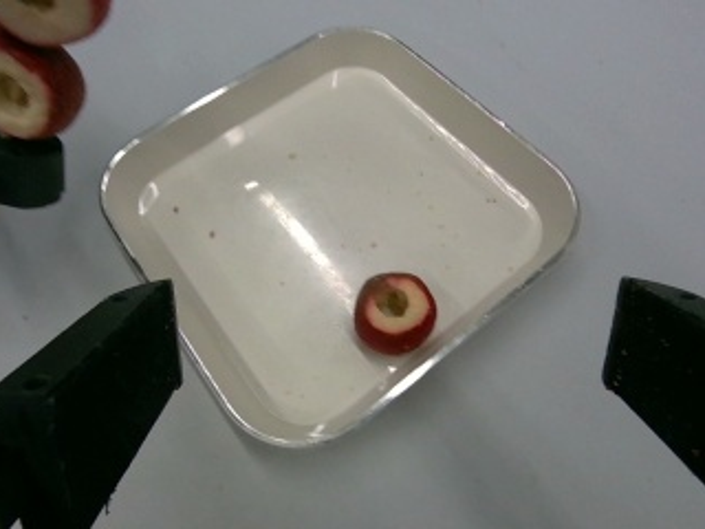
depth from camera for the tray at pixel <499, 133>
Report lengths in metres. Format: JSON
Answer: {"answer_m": 0.197}
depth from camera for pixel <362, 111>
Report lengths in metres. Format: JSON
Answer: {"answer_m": 0.225}
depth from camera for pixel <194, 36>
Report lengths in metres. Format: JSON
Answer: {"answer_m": 0.258}
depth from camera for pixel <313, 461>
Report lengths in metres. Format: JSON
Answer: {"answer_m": 0.160}
